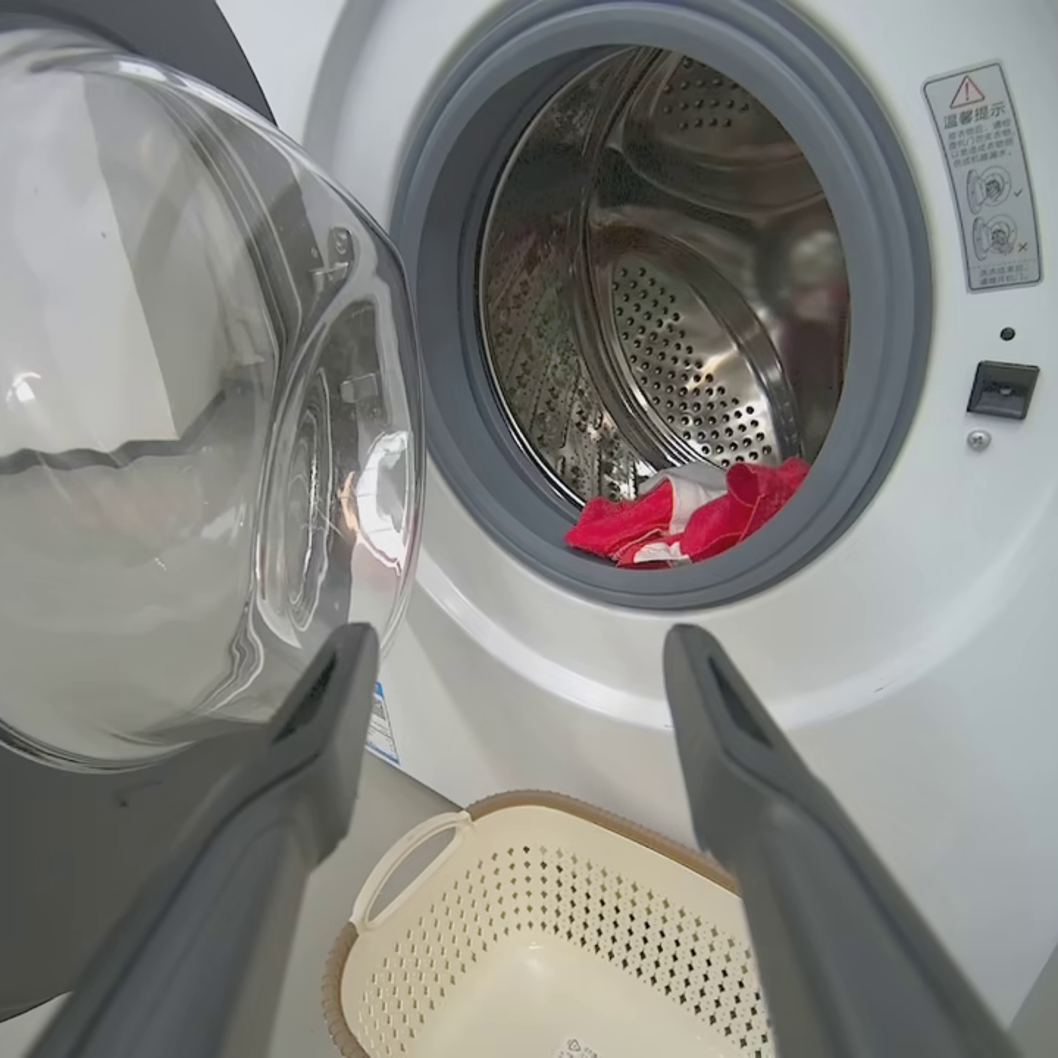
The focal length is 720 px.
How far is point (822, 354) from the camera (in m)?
0.68
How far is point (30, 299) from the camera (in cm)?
22.3
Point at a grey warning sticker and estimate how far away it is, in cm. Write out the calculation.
Pixel: (980, 177)
Edge pixels: (963, 72), (1012, 287)
Span in pixels = √((1012 − 963)² + (287 − 72)²) = 221 px
Actual span ≈ 8.3 cm
Depth = focal length × actual span / span in pixels = 720 × 8.3 / 221 = 27.0 cm
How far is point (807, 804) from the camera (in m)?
0.07
